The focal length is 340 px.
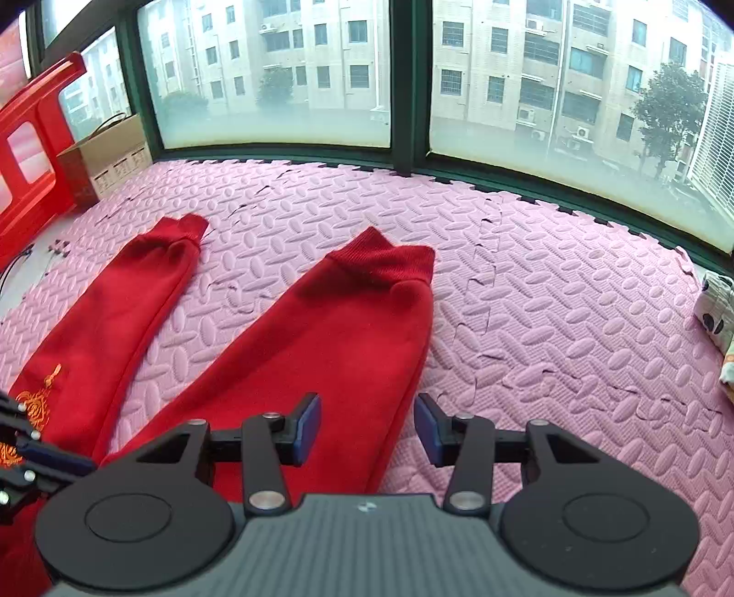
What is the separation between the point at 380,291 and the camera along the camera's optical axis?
0.248 meters

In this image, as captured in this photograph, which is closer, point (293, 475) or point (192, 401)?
point (293, 475)

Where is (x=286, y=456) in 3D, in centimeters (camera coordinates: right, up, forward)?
(-2.3, -4.1, 9.3)

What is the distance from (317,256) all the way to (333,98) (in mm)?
321

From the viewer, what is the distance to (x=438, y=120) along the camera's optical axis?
42.2 cm

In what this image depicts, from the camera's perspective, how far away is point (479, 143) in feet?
1.396

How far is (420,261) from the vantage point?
25.4 centimetres

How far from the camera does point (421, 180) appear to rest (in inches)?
16.88

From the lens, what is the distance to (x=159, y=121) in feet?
1.910

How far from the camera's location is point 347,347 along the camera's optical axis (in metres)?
0.222

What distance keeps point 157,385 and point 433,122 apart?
1.531 ft

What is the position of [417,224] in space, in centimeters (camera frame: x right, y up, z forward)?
(5.3, 9.8, 34.7)

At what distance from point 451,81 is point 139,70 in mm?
660

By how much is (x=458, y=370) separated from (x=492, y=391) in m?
0.027

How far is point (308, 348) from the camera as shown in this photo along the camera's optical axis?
0.225 meters

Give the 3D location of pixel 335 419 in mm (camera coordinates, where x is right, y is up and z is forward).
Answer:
(-17, -56, 184)

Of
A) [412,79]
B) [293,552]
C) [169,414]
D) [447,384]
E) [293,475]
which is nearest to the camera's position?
[293,552]

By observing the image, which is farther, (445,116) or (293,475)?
(445,116)

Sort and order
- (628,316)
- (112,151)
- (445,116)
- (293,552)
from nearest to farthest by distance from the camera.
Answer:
(293,552)
(628,316)
(445,116)
(112,151)

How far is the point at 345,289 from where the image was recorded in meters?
0.253

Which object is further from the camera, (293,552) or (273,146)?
(273,146)

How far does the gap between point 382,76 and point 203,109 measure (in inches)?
15.05

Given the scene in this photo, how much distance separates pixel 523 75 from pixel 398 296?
0.367 meters
